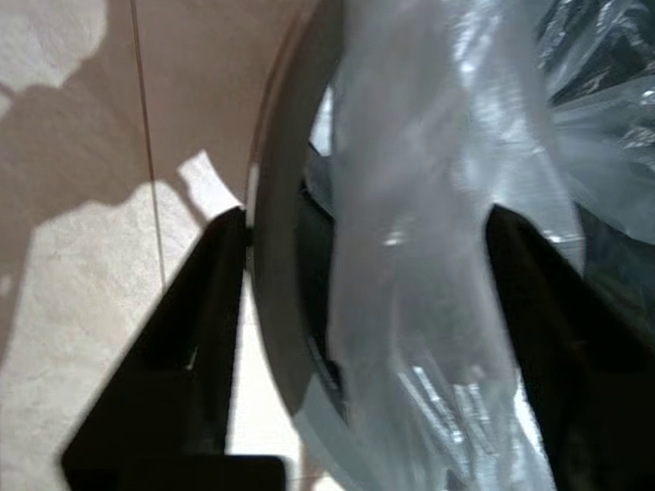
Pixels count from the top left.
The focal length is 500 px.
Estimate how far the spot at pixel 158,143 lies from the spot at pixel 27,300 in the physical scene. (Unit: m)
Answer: 0.176
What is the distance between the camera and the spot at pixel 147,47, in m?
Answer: 0.380
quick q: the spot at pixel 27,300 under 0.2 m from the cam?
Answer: no
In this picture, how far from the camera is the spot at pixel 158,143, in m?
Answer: 0.402
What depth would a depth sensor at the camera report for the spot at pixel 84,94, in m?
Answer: 0.380
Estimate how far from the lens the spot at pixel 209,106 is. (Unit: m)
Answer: 0.401
